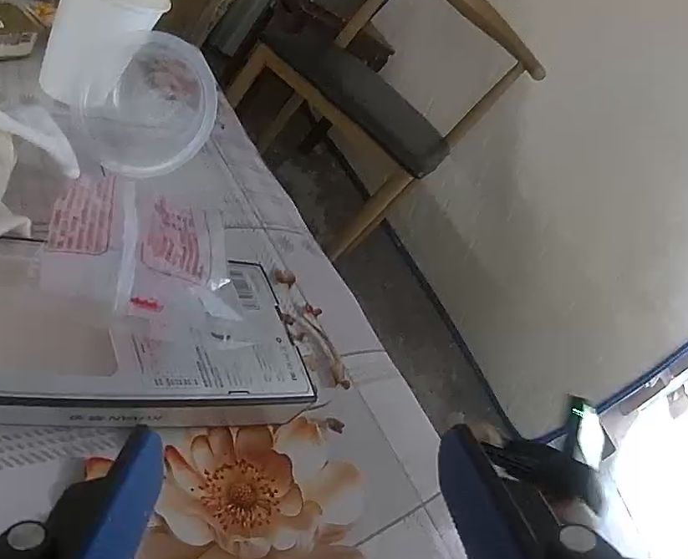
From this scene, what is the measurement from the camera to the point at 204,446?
20.2 cm

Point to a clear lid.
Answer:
(153, 104)

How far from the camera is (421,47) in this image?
1556mm

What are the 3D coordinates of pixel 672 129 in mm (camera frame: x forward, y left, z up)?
(1106, -863, 400)

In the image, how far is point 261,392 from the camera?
0.205m

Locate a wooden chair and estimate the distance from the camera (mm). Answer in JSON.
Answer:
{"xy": [379, 83], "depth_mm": 1099}

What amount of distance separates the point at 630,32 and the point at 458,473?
1503 millimetres

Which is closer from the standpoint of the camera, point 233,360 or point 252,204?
point 233,360

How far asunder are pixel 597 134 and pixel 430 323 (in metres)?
0.705

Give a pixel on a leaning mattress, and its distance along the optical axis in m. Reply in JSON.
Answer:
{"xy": [671, 83], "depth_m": 1.099}

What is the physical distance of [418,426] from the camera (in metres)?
0.301

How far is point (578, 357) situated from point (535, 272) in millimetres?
253

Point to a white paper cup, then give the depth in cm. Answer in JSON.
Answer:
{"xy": [99, 29], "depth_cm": 26.0}

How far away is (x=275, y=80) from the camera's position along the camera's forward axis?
1.384 metres

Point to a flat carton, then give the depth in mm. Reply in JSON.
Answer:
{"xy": [61, 347], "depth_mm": 155}

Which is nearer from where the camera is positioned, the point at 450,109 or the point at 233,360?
the point at 233,360

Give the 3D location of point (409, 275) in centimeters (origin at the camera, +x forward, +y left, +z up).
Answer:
(152.3, -19.4, 1.3)

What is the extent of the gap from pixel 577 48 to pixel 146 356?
4.834ft

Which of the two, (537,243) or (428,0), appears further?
(428,0)

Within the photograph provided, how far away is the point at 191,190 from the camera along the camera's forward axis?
0.311m

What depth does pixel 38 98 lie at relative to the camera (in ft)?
0.904

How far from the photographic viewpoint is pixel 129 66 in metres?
0.328
